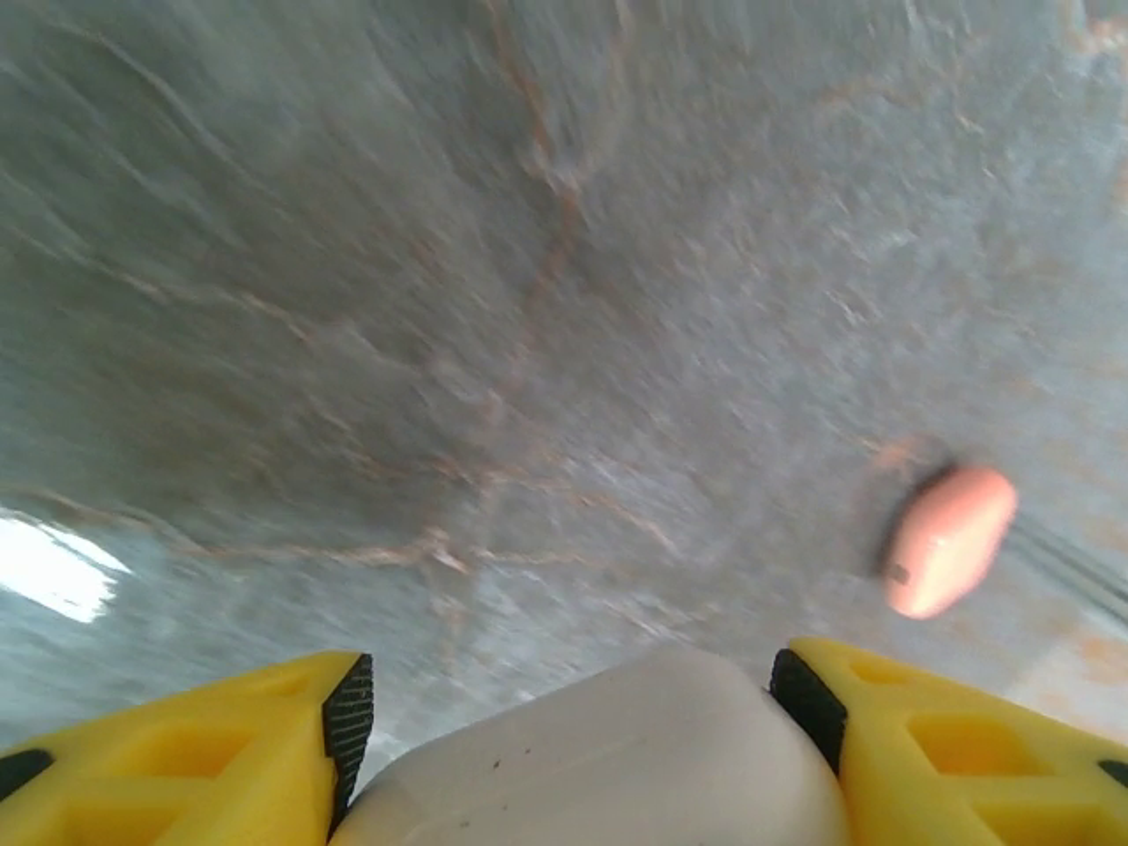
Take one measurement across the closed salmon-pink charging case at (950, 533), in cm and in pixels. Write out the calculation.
Physical span: about 6.0 cm
Endpoints: (909, 616), (984, 468)
Span in pixels = sqrt((984 - 909)^2 + (616 - 468)^2) = 166 px
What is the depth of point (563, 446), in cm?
12.9
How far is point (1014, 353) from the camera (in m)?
0.22
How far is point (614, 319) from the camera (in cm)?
11.9
